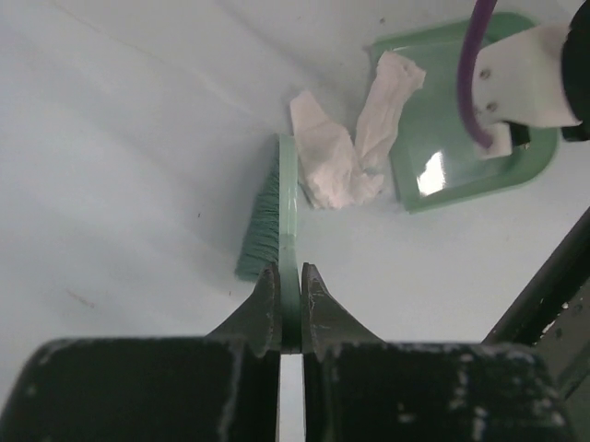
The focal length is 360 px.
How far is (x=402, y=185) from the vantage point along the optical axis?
30.6 centimetres

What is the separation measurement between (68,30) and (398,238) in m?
0.308

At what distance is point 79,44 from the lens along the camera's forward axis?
0.893 ft

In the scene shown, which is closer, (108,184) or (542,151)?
(108,184)

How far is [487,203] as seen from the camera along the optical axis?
1.031ft

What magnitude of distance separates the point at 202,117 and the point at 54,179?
0.127m

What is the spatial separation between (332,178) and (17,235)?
0.848 feet

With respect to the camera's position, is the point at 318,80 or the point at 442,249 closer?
the point at 318,80

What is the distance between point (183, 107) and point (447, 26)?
8.81 inches

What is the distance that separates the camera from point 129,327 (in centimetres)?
30.3

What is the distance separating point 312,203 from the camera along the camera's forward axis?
30.2 cm

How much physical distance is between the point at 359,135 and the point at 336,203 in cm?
5.9

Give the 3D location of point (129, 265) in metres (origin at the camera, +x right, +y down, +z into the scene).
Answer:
(-0.140, 0.035, 0.296)

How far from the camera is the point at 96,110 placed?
0.915ft

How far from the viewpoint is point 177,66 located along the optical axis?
11.01 inches

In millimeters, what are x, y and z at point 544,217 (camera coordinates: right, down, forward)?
(221, -6, 320)

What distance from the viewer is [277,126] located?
0.292 metres

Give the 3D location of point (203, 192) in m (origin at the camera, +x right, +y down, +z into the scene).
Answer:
(-0.077, -0.025, 0.294)

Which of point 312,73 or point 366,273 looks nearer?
point 312,73

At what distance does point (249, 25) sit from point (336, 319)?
263 mm

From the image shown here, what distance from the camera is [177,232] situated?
29.6 centimetres
